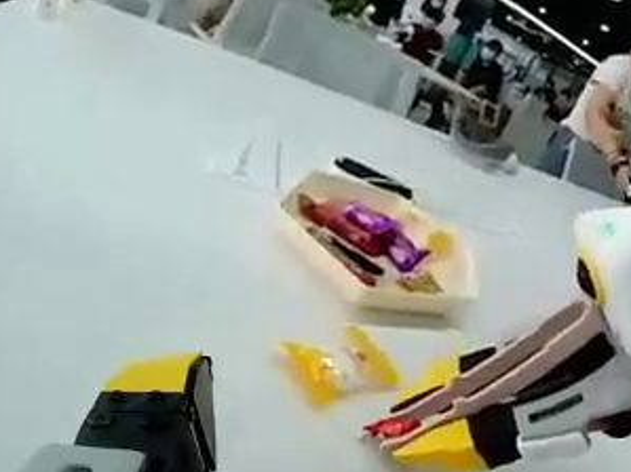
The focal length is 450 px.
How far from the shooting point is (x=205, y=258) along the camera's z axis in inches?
13.65

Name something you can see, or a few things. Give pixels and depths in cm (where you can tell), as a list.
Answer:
- cream tray (338, 268): 35.6 cm
- red candy (399, 426): 23.8 cm
- yellow-ended clear wrapped candy (338, 365)

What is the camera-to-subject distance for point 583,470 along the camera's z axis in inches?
10.15

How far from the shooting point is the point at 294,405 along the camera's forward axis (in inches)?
10.20

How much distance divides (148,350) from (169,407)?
180mm

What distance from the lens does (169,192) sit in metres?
0.40

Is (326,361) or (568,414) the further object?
(326,361)

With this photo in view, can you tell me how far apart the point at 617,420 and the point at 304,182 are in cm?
36.9

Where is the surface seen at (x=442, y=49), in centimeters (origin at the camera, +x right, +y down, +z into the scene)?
(113.3, -173.5, 377.6)

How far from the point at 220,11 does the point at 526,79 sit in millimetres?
3950

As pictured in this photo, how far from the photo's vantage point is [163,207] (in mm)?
378

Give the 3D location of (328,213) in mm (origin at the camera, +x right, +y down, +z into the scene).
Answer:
(13, -22, 453)

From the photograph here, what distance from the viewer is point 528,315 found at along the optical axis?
0.45m

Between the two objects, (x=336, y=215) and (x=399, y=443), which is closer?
(x=399, y=443)

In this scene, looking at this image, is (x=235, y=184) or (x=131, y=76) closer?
(x=235, y=184)

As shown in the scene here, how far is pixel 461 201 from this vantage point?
0.72 m

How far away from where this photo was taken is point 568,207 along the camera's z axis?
1.02 meters

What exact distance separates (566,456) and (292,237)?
0.28 metres
